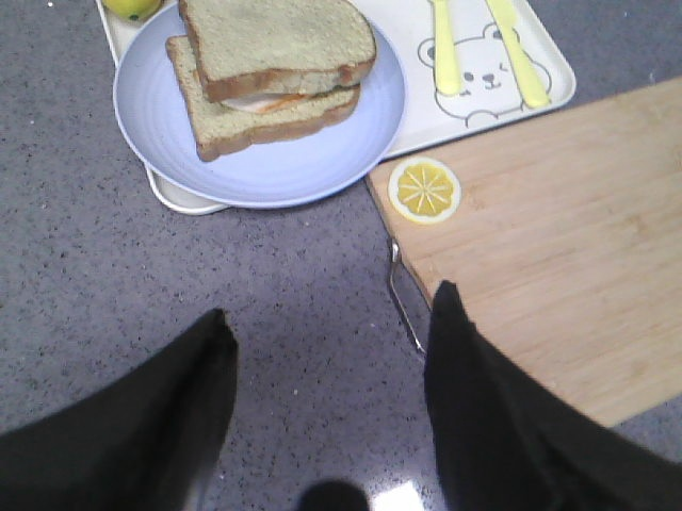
> Nearer to camera: pixel (115,300), or pixel (614,466)? Answer in JSON.
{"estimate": "pixel (614,466)"}
> Nearer to camera: pixel (183,277), or pixel (481,454)? Answer in JSON.
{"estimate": "pixel (481,454)"}
> the depth at pixel (67,314)? Use meters. Answer in JSON.
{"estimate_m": 0.365}
> Pixel (243,320) is how far from the camera? Use meters. Answer in JSON.
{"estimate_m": 0.374}
> What's the depth to pixel (240,44)? Use meters. Answer in JSON.
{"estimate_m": 0.380}
